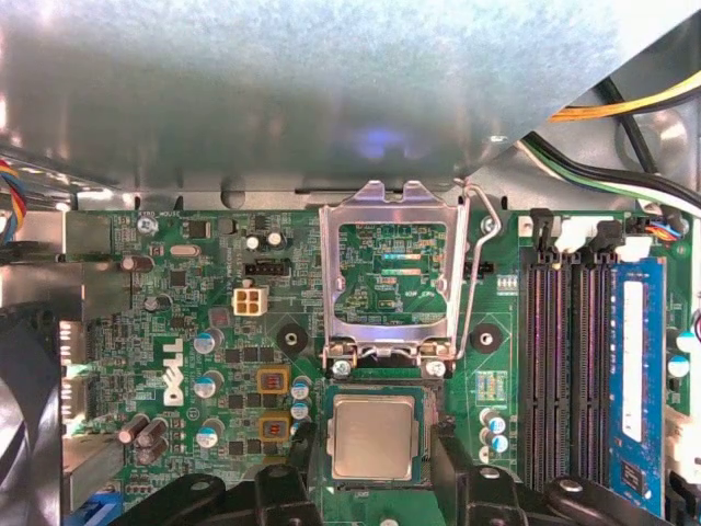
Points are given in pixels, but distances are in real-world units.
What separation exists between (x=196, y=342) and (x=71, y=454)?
56 mm

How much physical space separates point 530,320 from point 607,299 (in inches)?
1.13

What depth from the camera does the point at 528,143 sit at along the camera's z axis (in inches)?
6.05

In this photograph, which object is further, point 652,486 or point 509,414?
point 509,414

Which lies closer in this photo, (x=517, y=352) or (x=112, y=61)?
(x=112, y=61)

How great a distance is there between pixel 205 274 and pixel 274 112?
0.329 ft

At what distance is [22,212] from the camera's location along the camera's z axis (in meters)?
0.12

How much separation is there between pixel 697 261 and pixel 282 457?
17.7 cm

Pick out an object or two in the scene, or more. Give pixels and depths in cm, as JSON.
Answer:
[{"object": "cpu", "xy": [374, 436], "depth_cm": 15.8}, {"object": "blue module", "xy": [638, 373], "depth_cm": 14.4}, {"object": "green motherboard", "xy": [198, 362], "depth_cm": 16.8}]

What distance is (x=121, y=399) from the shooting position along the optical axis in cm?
16.9

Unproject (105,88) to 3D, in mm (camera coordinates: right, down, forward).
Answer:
(-40, -30, 71)

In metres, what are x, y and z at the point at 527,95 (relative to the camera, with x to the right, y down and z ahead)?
(0.030, -0.029, 0.072)

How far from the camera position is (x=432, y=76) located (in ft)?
0.21

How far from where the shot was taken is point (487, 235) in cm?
14.4

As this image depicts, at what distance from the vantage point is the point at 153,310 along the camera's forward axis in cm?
15.7

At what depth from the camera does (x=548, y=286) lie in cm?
16.2

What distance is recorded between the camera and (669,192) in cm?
15.7
